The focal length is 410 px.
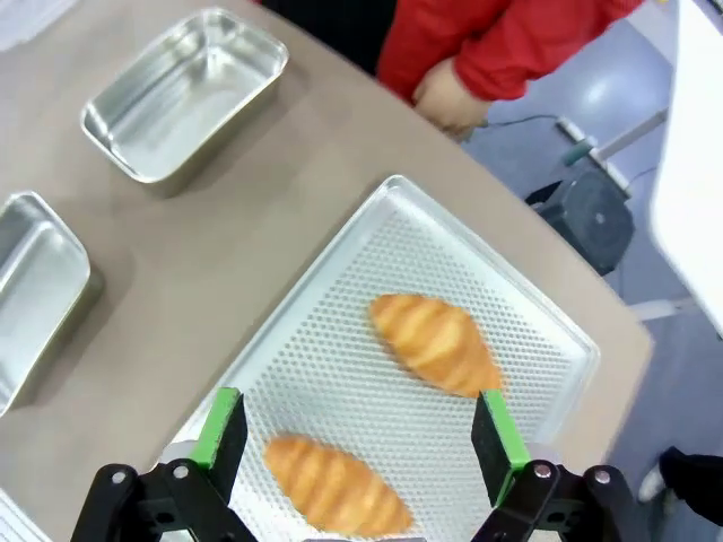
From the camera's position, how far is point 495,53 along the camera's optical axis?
1.217 feet

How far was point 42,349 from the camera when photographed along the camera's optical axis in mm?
247

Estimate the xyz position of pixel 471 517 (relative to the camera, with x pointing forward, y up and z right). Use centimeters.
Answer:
(35.0, -23.9, 10.9)

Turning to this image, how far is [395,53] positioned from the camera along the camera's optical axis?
45.2cm

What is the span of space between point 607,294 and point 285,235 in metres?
0.38

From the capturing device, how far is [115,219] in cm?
33.4

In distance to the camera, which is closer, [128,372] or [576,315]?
[128,372]

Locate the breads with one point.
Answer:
(336, 486)

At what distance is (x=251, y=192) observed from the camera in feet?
1.20

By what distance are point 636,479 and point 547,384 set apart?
161.6 cm

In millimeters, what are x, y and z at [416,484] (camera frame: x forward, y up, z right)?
(347, -192, 50)

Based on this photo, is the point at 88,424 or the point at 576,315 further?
the point at 576,315

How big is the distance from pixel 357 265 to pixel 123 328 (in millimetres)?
222

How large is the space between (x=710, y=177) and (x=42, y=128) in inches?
40.56

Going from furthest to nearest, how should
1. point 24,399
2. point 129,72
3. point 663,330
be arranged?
1. point 663,330
2. point 129,72
3. point 24,399

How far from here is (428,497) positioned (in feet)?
1.14

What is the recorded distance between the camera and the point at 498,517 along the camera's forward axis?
2.93 inches

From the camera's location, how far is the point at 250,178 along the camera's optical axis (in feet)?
1.21
